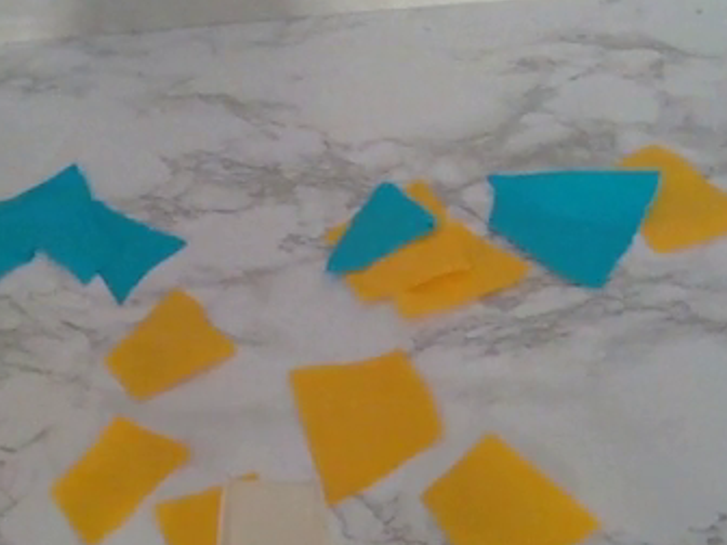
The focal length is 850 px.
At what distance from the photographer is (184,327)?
0.39m

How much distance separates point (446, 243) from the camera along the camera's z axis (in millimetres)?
415

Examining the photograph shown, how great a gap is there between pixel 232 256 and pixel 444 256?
0.341ft

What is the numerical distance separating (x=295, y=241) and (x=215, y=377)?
0.09 meters

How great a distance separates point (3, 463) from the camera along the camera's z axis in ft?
1.16

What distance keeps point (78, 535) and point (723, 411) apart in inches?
10.25

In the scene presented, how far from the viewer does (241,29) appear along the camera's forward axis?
55.3 centimetres

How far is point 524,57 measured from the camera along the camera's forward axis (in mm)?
507

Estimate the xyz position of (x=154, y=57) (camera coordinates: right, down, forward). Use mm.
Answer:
(-135, -139, 542)

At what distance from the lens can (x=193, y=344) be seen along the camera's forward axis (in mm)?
387

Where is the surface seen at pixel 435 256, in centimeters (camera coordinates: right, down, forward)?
(3.3, -0.8, 41.0)

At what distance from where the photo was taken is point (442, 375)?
0.37 meters

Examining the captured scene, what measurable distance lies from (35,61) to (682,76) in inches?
15.65

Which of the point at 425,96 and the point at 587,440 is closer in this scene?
the point at 587,440

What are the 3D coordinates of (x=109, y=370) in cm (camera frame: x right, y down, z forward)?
(-11.7, 4.5, 38.1)

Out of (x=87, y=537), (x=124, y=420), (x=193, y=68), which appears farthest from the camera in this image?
(x=193, y=68)

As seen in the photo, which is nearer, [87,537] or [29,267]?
[87,537]

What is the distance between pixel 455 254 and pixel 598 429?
0.11m

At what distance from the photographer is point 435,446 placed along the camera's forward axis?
1.135 ft

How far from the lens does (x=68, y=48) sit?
1.827ft

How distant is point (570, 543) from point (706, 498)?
0.05 meters

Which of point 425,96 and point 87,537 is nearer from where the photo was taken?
point 87,537

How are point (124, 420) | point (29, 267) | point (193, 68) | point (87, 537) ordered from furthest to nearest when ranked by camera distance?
point (193, 68)
point (29, 267)
point (124, 420)
point (87, 537)
